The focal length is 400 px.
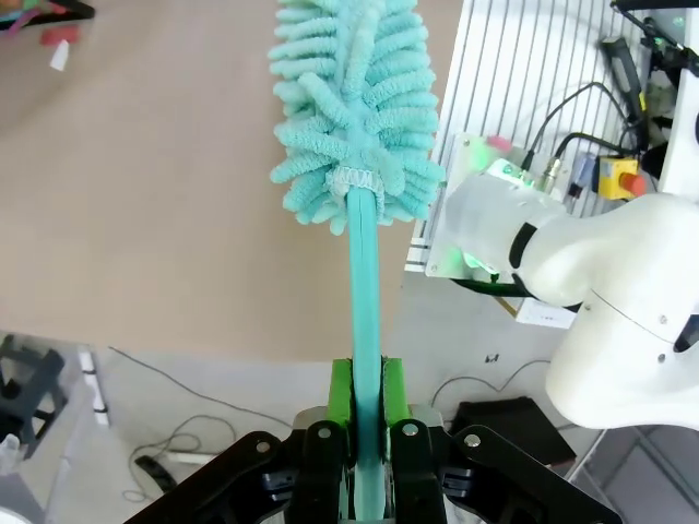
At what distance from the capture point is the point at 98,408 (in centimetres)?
147.7

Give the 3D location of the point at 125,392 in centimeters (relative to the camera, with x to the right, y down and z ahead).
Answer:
(-102.4, 54.9, 149.9)

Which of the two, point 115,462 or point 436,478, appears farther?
point 115,462

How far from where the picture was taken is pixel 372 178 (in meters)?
0.12

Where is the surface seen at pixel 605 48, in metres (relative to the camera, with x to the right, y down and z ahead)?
(0.454, -0.400, 0.538)

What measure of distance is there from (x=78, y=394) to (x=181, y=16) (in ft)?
5.89

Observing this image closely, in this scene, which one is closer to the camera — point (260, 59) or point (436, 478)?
point (436, 478)

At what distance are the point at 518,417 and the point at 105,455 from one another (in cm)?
216.7

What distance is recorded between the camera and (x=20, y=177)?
333 millimetres

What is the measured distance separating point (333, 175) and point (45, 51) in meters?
0.42

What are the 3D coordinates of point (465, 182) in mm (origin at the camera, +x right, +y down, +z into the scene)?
(172, -134, 594)

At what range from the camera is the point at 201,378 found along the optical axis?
1.55 m

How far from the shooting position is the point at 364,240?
0.12 m

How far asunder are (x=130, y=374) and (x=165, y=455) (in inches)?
21.05

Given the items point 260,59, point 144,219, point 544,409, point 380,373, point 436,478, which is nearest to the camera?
point 436,478

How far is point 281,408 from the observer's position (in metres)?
1.69

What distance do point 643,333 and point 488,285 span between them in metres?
0.33

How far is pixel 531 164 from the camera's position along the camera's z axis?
57.0 cm

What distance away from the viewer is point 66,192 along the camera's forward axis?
0.36 m

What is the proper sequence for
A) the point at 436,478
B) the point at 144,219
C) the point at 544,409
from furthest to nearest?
1. the point at 544,409
2. the point at 144,219
3. the point at 436,478

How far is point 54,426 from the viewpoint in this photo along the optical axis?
150.2 centimetres

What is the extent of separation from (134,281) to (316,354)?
0.812ft

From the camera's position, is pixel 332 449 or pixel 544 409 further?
pixel 544 409
